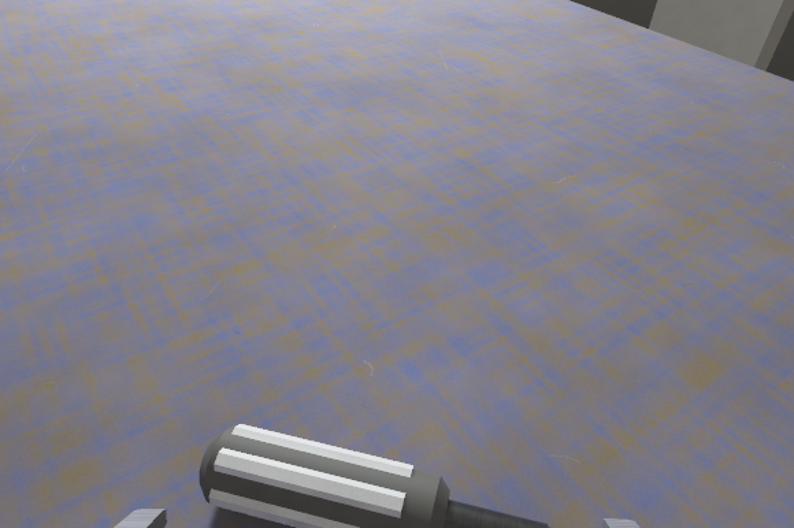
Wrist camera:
to point at point 29,97 how must the gripper move in left right and up down
Left 8.5in, up 5.0in
gripper has to go right for point 299,122?
No
Estimate depth: point 299,122.
12.5in
